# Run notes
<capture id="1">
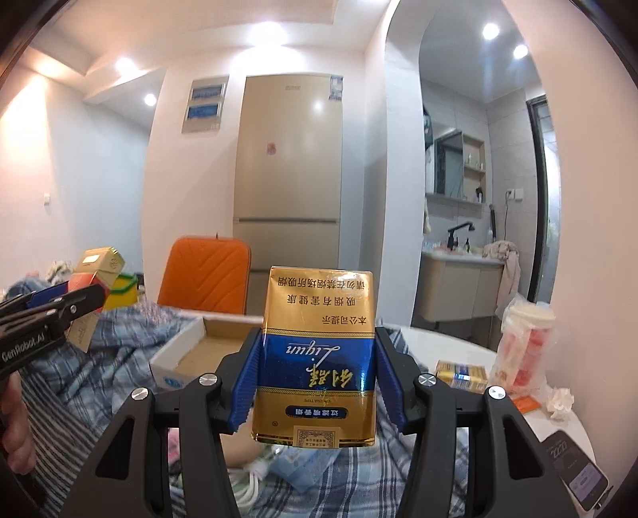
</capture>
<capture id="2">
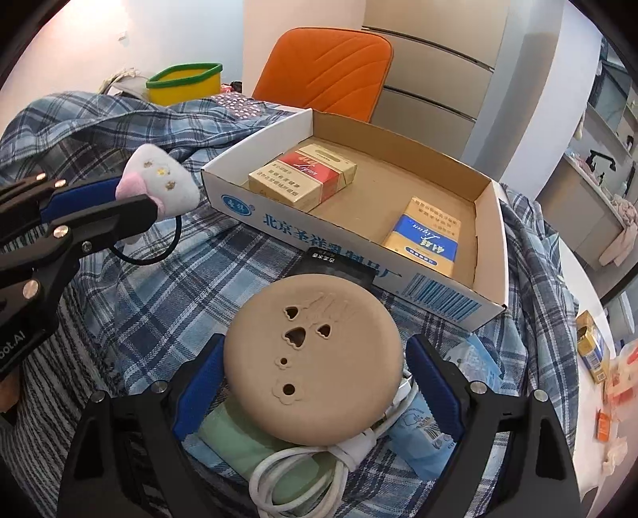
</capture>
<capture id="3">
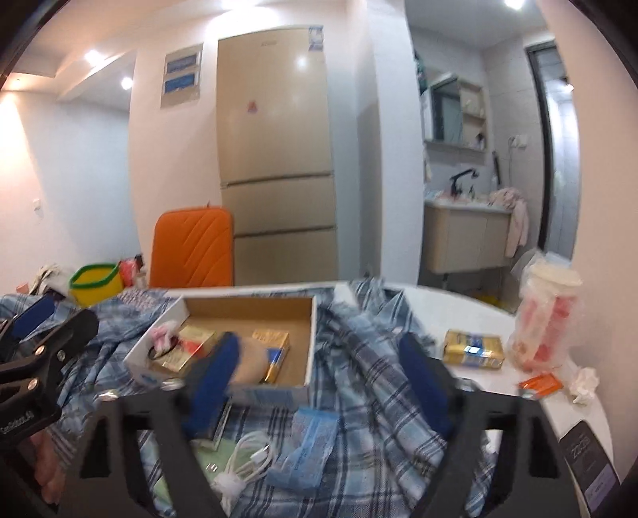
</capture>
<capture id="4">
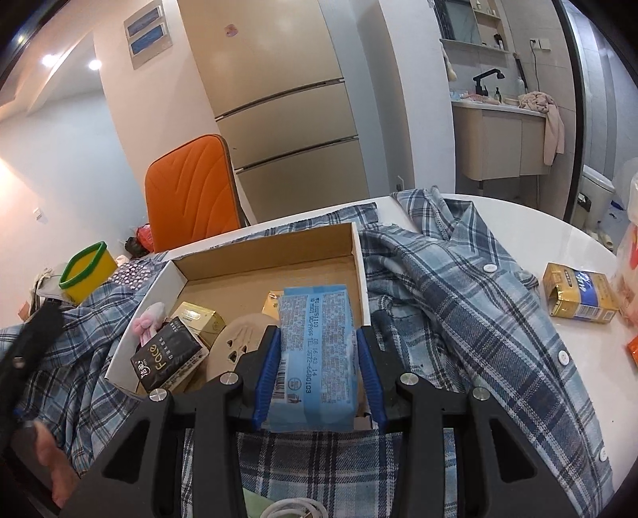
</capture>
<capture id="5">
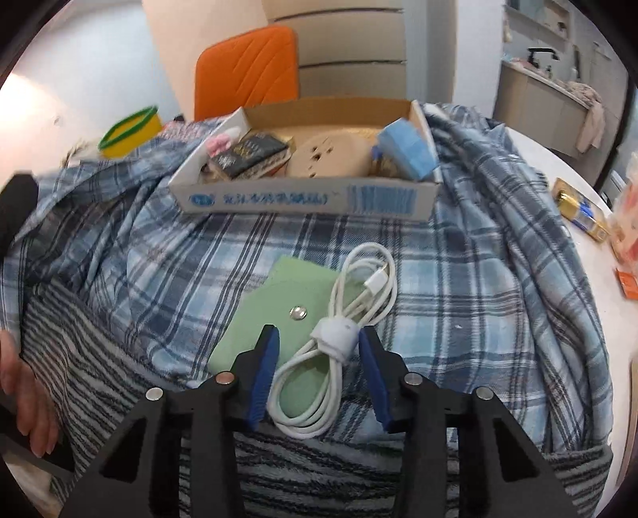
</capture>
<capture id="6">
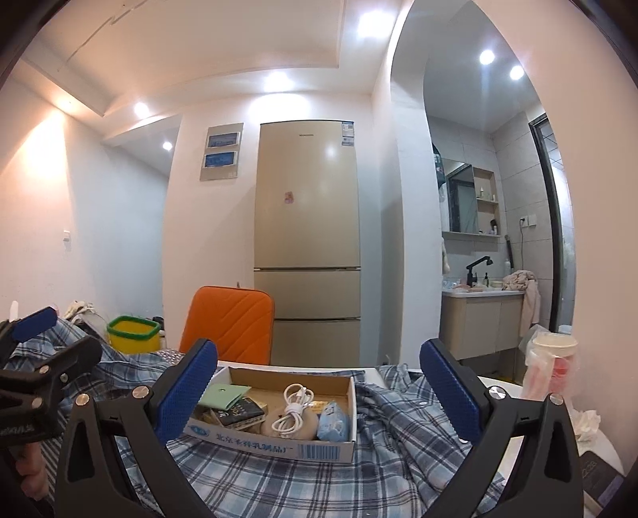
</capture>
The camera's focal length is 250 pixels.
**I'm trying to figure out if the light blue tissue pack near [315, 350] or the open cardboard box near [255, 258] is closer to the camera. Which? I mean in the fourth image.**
the light blue tissue pack

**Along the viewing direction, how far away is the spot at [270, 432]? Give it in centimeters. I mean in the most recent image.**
26.3 centimetres

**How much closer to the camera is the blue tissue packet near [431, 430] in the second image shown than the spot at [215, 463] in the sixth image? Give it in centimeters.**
11.9 centimetres

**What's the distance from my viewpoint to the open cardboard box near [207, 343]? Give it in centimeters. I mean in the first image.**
40.9 centimetres

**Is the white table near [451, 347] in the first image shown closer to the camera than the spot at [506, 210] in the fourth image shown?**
nope

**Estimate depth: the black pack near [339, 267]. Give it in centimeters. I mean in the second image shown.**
15.0 centimetres

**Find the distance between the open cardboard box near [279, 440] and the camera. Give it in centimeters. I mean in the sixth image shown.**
23.0 centimetres

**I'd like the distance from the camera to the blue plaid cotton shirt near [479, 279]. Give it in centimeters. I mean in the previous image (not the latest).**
14.3 centimetres

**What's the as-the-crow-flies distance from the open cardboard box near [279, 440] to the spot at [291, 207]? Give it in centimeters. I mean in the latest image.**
107.2 centimetres

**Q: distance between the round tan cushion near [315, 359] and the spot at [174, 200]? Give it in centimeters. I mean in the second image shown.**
9.8 centimetres

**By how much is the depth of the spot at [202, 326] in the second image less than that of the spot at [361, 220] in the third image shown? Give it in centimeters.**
148.4 centimetres

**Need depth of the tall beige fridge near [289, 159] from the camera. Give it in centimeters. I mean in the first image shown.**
108.7 centimetres

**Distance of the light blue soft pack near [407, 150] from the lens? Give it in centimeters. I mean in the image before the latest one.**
13.6 centimetres

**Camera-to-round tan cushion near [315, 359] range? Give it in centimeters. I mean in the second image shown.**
9.6 centimetres

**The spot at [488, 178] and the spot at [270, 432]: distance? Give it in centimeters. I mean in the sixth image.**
233.3 centimetres

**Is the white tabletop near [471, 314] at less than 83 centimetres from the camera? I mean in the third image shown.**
yep

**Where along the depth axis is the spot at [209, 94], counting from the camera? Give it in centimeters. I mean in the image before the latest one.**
47.0 centimetres

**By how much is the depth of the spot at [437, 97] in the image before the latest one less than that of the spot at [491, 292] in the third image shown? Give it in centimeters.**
78.3 centimetres

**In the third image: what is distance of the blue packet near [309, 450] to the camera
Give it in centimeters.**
15.7 centimetres

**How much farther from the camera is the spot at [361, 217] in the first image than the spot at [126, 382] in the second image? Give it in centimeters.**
159.3 centimetres

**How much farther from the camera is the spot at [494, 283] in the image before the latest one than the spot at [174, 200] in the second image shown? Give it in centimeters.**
3.6 centimetres

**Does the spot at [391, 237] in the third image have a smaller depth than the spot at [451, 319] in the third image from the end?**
nope

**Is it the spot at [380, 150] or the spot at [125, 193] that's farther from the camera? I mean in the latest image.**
the spot at [125, 193]

